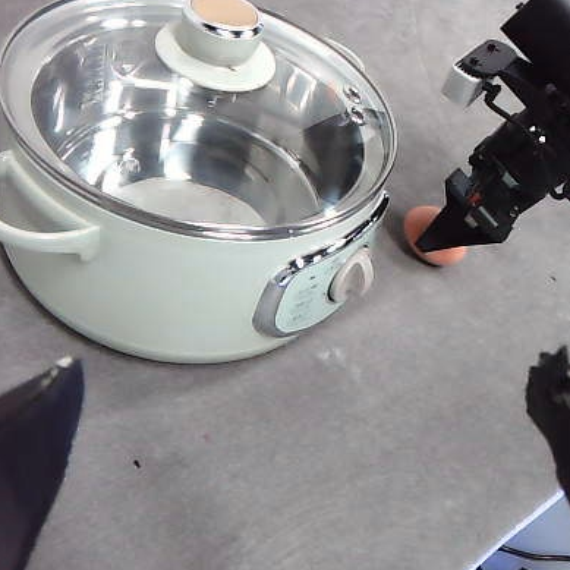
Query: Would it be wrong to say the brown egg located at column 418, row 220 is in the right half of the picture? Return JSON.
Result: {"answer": "no"}
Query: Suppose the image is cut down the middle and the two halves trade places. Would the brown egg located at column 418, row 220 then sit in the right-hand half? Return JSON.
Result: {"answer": "no"}
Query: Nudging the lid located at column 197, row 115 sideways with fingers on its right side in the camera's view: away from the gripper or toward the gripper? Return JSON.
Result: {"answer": "away from the gripper"}
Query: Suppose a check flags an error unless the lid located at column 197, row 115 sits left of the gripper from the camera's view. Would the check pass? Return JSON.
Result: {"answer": "yes"}
